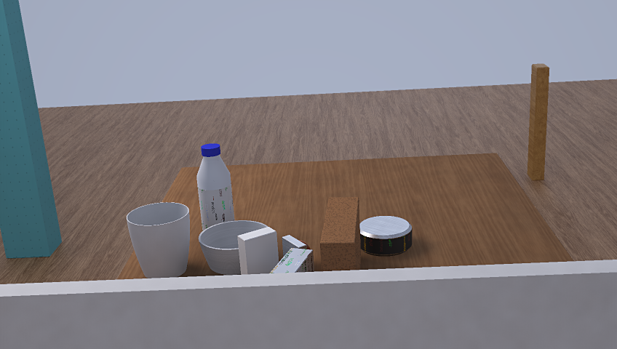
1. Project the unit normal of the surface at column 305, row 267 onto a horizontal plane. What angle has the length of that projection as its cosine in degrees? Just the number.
1
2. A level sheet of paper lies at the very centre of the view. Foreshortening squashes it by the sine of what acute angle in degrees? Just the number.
19
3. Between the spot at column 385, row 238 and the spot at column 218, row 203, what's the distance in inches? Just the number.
10.7
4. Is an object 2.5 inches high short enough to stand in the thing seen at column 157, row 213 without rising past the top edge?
yes
